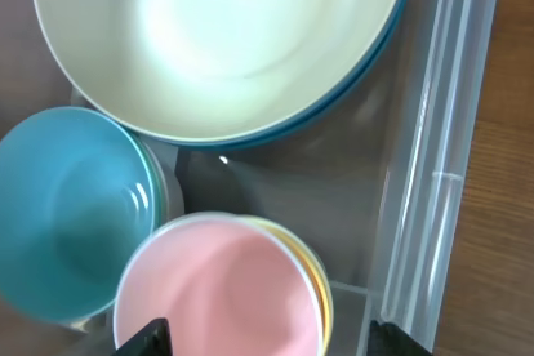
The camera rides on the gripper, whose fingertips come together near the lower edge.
**Question:** Does the blue bowl @ 69,195 sit on the left-hand side of the gripper in this picture? Yes or no?
**Answer:** yes

**Question:** Work out how far the gripper fingertips are from the container @ 355,181. (Unit: m) No need to be exact.
**Answer:** about 0.18 m

**Question:** By how much should the gripper move forward to bring its tips level with the blue bowl @ 69,195? (Unit: m) No need to be exact.
**Answer:** about 0.17 m

